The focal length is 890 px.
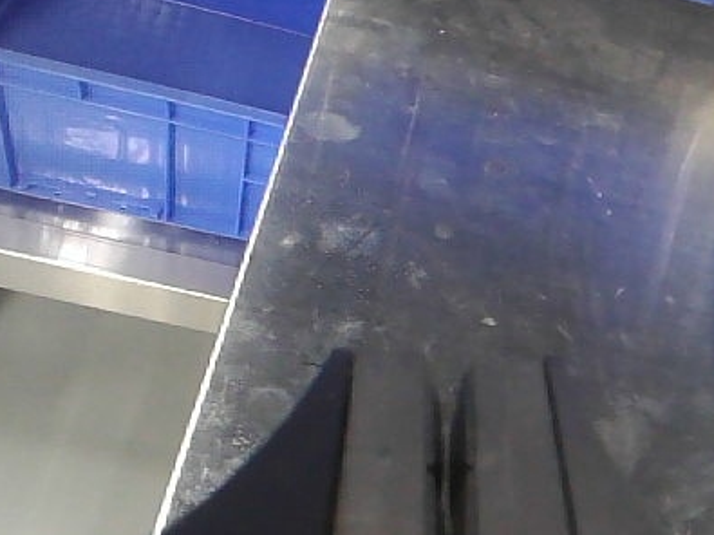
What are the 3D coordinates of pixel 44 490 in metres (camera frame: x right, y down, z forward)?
(-0.361, 0.258, 1.095)

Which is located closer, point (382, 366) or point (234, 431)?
point (382, 366)

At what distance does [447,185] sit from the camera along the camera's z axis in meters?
0.38

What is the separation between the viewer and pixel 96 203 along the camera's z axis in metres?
0.83

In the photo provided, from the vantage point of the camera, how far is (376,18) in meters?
0.44

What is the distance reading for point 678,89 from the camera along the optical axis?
17.42 inches

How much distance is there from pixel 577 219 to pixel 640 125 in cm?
7.7

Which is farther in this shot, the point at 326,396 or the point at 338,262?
the point at 338,262

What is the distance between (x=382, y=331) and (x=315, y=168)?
8.2cm

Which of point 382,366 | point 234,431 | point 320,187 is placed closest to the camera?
point 382,366

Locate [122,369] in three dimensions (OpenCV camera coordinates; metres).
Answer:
(-0.305, 0.132, 1.209)

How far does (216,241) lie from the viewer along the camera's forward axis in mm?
834

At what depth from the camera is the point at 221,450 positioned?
29.2 cm

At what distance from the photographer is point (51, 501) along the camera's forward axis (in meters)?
1.09

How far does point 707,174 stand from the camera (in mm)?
408

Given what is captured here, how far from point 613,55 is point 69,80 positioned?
43.6 centimetres

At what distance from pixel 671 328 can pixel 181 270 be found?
535mm

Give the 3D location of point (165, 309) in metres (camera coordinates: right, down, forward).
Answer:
(-0.168, 0.037, 0.809)

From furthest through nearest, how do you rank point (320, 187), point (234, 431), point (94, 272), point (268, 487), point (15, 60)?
point (94, 272)
point (15, 60)
point (320, 187)
point (234, 431)
point (268, 487)

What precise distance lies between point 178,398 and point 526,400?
1133 mm

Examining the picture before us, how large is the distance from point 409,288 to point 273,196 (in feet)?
0.22

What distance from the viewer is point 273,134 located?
71.6 cm

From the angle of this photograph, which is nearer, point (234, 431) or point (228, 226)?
point (234, 431)
